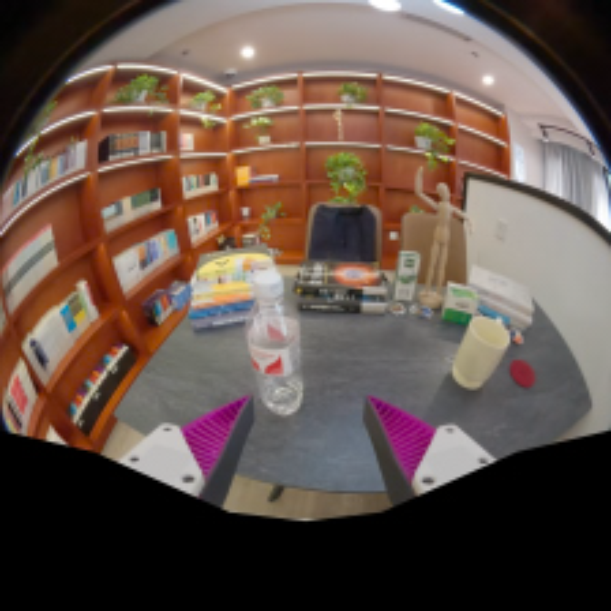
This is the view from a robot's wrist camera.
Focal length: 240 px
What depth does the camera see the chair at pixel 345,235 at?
About 115 cm.

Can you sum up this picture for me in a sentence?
A gripper with two magenta-ridged fingers faces a dark grey table holding various objects, in a room lined with wooden bookshelves.

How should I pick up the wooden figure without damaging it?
Gently by its torso, not its arms.

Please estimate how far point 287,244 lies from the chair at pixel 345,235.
About 174 cm.

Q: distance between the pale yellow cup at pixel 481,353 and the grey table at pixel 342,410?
About 25 cm.

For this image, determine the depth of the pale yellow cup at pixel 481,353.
About 30 cm.

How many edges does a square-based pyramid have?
Eight edges.

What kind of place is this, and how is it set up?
It looks like a study or small library, with reddish-brown wooden shelves holding books and green potted plants. Chairs stand behind a dark table, and there is a white board on the right. Ceiling lights and strips along the shelves brighten the room.

